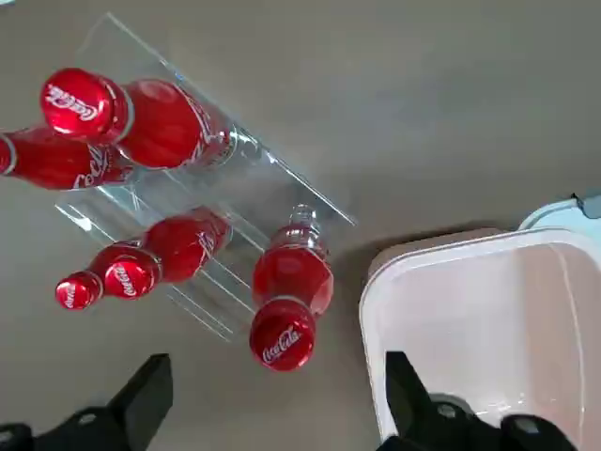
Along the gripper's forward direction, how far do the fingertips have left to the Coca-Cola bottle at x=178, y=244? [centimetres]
11.7
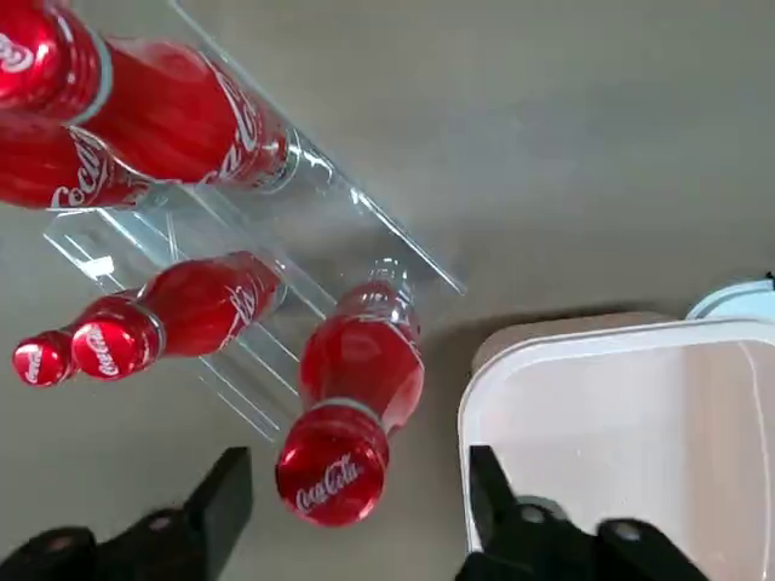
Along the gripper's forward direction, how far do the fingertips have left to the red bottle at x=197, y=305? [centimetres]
8.1
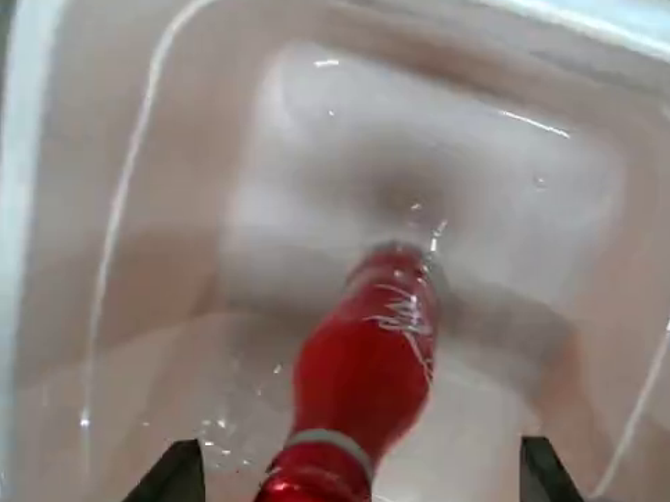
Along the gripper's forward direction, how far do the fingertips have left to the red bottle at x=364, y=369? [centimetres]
2.3
